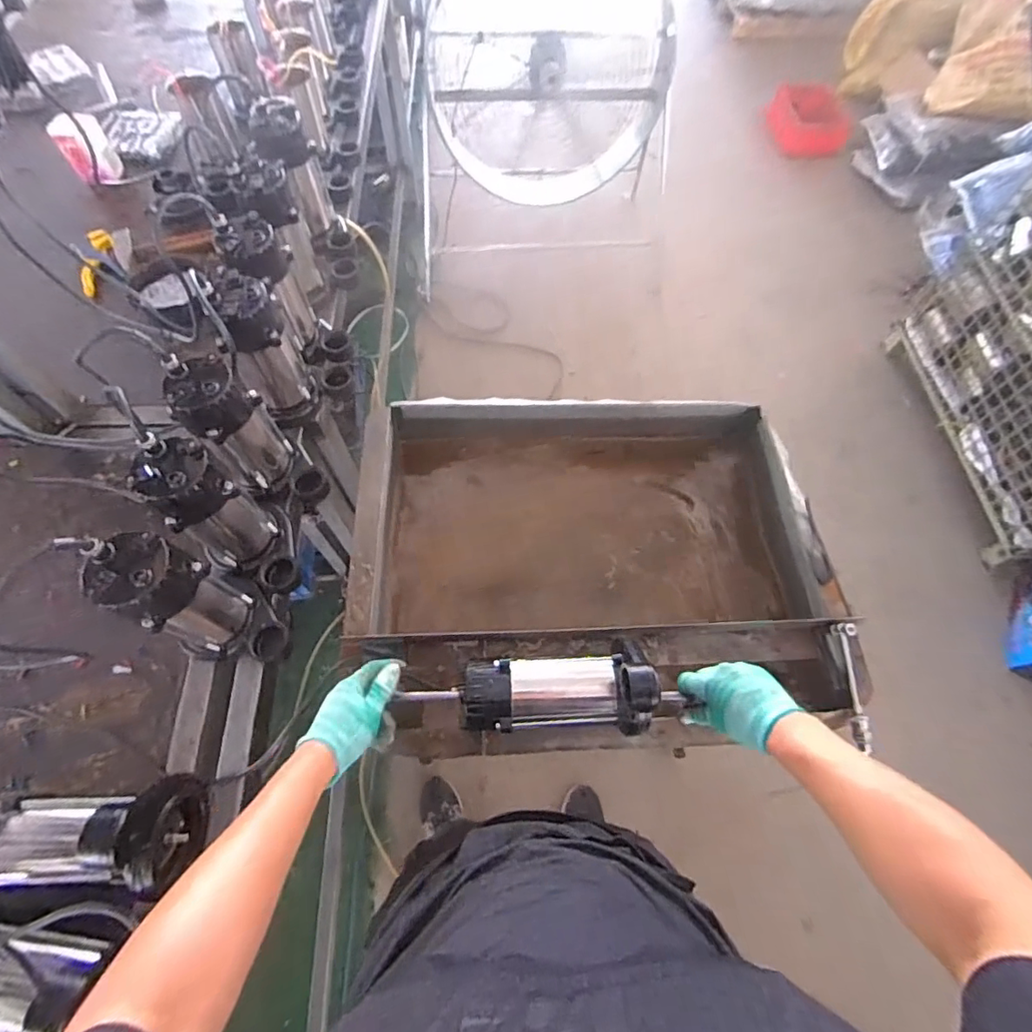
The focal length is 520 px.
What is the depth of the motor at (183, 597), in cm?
64.3
